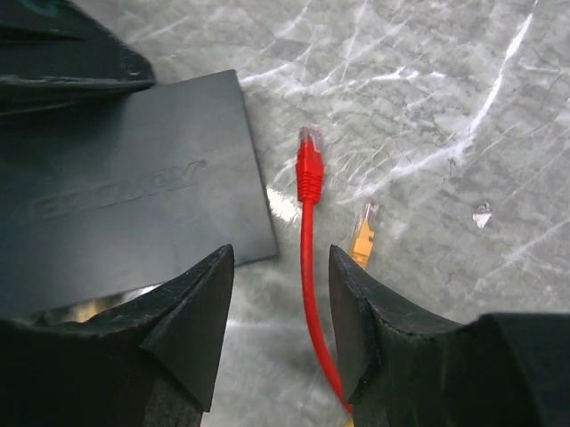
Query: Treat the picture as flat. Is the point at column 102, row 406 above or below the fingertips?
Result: Below.
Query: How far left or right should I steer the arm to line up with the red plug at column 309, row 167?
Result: 1.4 centimeters to the right.
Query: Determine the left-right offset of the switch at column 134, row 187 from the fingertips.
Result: 7.4 centimeters to the left.
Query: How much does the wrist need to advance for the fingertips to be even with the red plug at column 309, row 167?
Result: About 5.3 centimeters.
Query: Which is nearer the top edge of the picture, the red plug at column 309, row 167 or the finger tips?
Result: The red plug at column 309, row 167.
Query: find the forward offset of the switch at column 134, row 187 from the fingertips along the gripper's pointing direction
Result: About 3.9 centimeters.
